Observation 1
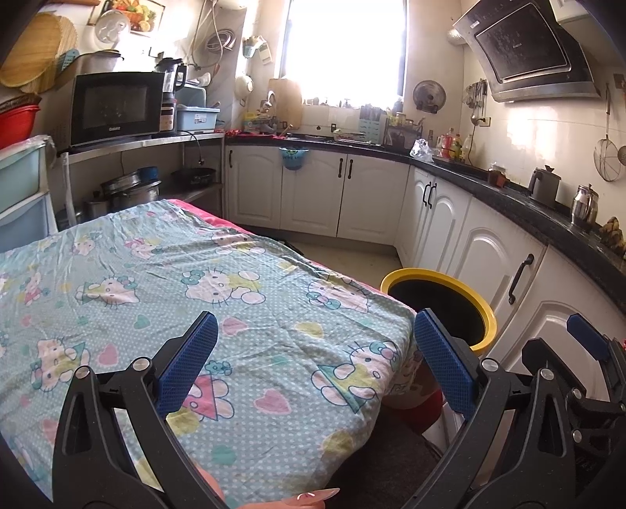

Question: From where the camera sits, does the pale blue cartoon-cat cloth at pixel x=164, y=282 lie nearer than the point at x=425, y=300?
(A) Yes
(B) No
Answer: A

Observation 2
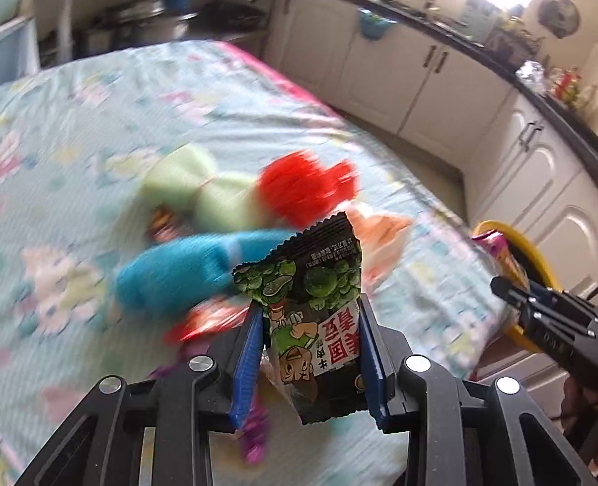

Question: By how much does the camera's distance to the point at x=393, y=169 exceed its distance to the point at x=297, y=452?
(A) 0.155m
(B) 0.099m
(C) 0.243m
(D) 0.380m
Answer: C

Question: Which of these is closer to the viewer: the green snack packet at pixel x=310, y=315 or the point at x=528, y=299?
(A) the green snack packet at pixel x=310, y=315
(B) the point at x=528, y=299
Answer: A

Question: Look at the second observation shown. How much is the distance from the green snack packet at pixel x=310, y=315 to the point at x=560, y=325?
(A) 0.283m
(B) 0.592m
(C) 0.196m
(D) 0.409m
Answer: C

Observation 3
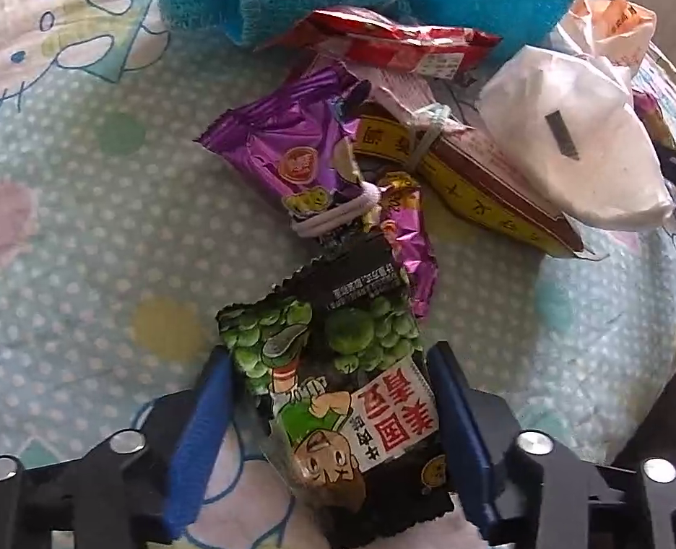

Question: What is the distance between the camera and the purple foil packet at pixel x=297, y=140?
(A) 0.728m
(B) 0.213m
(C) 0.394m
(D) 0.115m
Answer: D

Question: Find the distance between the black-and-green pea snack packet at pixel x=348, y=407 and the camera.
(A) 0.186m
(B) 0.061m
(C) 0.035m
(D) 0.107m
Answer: D

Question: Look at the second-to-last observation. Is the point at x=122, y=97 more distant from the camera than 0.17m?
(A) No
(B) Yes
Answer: B

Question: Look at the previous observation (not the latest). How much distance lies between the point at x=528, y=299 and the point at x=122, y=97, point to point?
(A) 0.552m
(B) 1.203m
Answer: A

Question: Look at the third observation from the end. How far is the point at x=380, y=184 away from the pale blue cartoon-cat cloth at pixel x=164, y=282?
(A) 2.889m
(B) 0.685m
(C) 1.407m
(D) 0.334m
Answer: C

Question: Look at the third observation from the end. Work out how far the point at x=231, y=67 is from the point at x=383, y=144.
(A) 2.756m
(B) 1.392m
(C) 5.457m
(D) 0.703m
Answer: B

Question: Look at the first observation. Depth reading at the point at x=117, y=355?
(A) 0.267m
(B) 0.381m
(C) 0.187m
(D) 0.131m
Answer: C

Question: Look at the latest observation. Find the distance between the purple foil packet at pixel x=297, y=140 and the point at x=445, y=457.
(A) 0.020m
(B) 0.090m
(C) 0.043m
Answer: B

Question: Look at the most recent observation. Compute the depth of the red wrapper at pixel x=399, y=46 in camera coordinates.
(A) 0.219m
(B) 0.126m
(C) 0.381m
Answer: B

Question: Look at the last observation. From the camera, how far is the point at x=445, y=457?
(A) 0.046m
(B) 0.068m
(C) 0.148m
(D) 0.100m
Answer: D

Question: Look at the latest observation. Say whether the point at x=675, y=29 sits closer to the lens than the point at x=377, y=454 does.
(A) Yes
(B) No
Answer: B

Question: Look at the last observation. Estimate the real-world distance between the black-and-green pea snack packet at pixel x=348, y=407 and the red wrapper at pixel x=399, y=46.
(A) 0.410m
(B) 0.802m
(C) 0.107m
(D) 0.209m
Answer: C

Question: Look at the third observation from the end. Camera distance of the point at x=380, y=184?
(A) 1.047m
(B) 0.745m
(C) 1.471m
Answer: C

